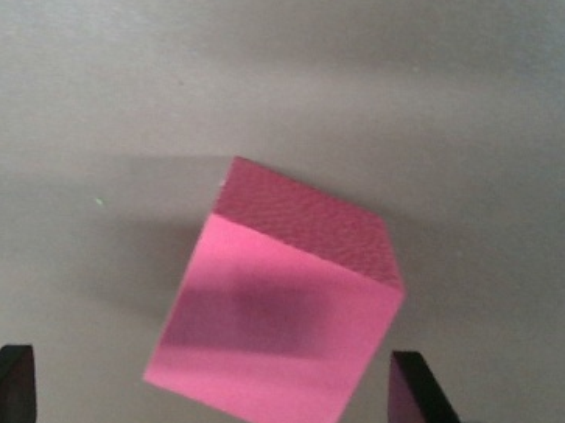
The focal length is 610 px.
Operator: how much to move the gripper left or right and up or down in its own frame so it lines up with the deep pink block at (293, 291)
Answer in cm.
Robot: 2.2 right, 2.2 up
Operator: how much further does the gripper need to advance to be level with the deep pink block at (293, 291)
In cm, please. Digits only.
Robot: 1.0
